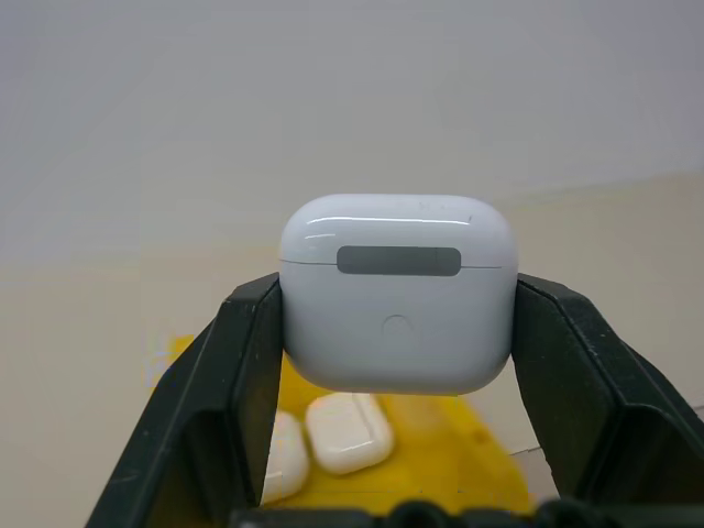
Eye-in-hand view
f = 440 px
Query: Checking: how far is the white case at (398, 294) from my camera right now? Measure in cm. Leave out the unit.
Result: 8.6
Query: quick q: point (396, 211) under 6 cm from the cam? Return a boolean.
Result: False
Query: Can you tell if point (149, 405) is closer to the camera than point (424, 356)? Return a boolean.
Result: True
